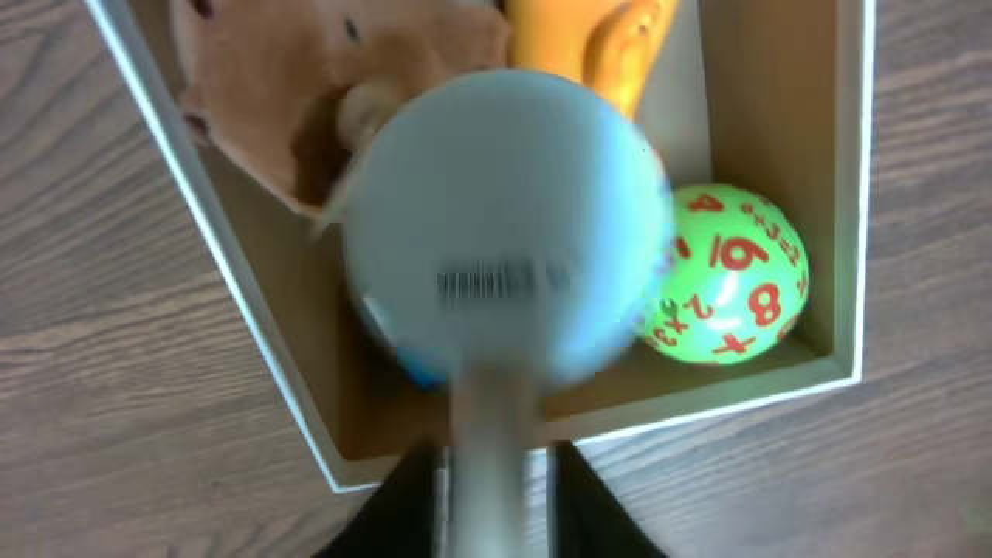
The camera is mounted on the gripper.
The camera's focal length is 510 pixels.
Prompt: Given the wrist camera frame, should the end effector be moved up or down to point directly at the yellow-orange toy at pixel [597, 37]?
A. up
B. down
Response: A.

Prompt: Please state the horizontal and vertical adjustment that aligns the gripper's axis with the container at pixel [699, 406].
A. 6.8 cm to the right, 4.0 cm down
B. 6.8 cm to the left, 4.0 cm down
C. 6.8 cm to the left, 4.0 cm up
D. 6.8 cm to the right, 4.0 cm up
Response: A.

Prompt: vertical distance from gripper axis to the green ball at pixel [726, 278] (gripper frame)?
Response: 0.5 cm up

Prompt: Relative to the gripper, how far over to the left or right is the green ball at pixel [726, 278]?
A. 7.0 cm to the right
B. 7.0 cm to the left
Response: A.

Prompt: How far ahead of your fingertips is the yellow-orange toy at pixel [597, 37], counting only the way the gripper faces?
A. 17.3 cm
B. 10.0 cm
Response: B.

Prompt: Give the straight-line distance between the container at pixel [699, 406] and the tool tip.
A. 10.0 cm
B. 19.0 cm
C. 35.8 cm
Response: A.

